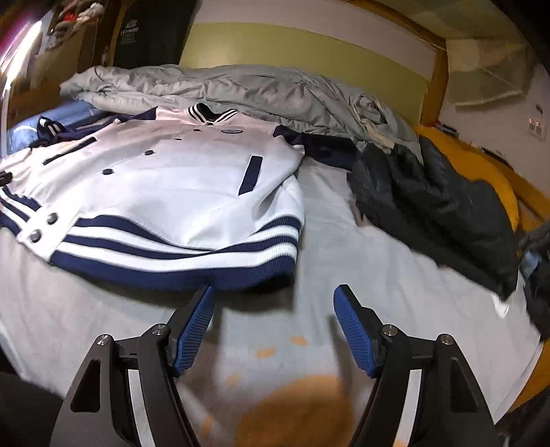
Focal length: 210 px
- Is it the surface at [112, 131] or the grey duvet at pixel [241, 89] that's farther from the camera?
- the grey duvet at pixel [241, 89]
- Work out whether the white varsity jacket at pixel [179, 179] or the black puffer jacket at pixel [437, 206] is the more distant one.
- the white varsity jacket
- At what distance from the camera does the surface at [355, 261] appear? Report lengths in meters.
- around 0.191 metres
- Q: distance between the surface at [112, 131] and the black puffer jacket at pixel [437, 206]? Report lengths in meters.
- around 0.643 metres
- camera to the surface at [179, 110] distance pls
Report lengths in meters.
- around 0.600 metres
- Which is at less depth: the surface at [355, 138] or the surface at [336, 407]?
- the surface at [336, 407]
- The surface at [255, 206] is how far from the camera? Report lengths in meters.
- around 0.203 metres
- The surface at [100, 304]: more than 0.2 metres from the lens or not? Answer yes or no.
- no
